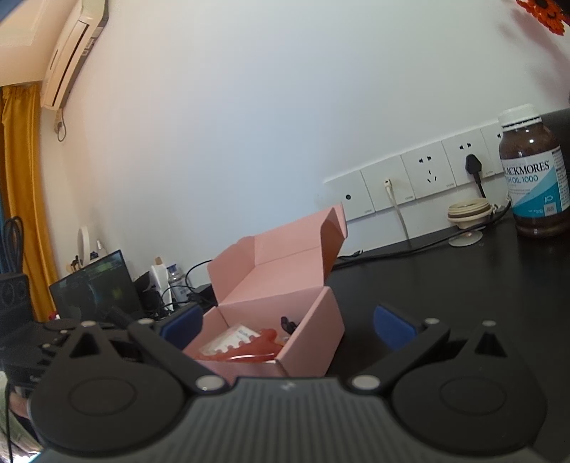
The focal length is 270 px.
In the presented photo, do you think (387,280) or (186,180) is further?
(186,180)

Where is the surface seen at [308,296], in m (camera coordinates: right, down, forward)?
(0.023, 0.055, 0.274)

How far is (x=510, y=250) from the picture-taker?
241 millimetres

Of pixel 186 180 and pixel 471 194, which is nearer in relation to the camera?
pixel 471 194

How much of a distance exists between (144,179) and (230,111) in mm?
431

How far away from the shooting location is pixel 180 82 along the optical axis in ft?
2.013

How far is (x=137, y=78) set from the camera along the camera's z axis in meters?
0.691

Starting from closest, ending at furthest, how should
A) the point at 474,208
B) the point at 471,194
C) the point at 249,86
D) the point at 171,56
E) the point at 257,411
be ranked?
the point at 257,411 < the point at 474,208 < the point at 471,194 < the point at 249,86 < the point at 171,56

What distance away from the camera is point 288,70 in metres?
0.479

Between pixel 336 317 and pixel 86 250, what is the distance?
4.026ft

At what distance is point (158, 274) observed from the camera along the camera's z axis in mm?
854

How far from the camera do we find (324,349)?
0.222 metres

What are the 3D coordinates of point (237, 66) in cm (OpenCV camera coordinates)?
(-11.8, -42.6, 52.5)

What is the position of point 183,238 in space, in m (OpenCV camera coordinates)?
(-0.320, -0.016, 0.776)

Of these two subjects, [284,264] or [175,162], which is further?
[175,162]

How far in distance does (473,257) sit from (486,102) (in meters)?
0.300

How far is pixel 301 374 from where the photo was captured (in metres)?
0.183

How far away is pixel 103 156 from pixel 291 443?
125.9 centimetres

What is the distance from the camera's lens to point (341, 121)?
46.9 cm

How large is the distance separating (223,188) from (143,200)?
39.2 cm

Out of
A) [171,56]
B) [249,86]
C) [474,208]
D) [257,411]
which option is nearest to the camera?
[257,411]

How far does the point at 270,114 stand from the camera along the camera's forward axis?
1.743 ft

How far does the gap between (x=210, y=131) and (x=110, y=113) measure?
24.19 inches
